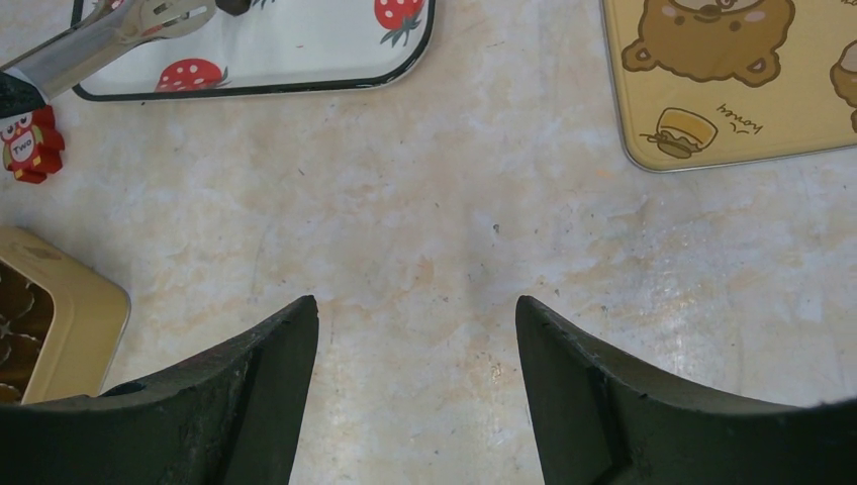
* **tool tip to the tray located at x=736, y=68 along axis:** 6 inches
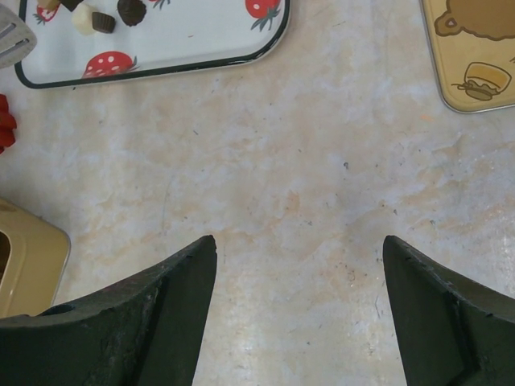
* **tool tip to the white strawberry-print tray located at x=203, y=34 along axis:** 11 inches
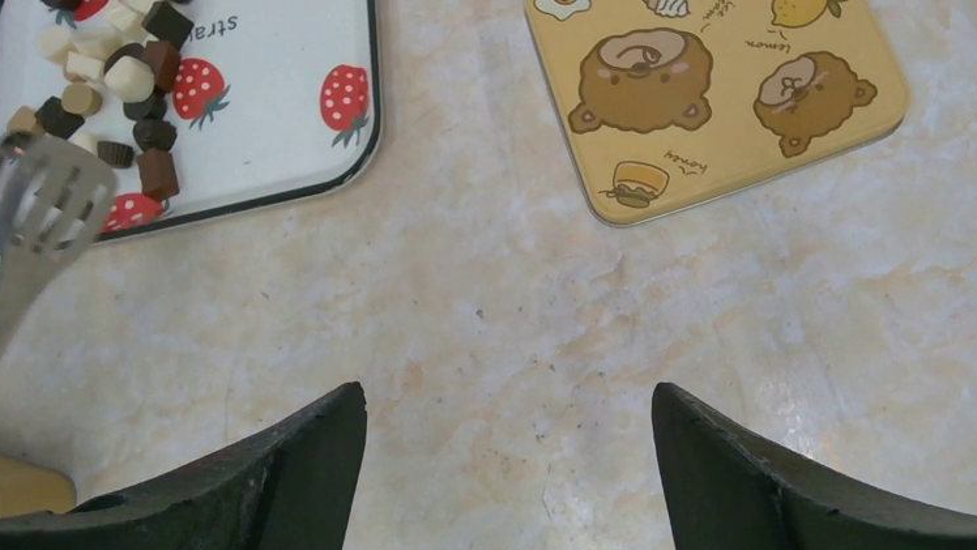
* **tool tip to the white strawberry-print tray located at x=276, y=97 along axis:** 12 inches
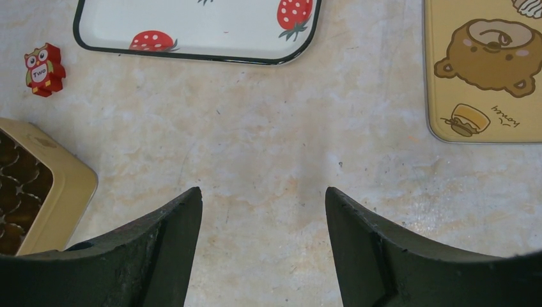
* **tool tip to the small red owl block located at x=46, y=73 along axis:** 11 inches
